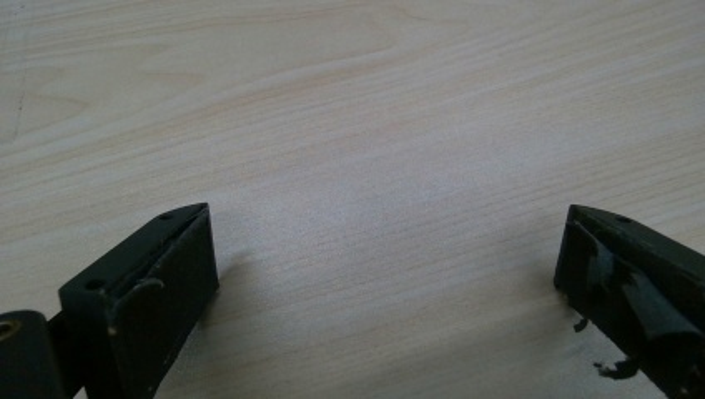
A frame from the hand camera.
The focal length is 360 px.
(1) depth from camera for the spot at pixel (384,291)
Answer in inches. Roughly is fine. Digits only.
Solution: 4
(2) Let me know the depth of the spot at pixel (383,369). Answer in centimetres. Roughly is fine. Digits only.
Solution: 10
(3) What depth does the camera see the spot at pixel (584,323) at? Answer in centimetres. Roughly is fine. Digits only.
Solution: 10
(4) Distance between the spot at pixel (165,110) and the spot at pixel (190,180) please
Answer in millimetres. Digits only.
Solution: 32
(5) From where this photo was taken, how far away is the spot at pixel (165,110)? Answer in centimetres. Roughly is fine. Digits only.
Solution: 13
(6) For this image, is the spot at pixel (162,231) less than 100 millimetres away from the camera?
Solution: yep
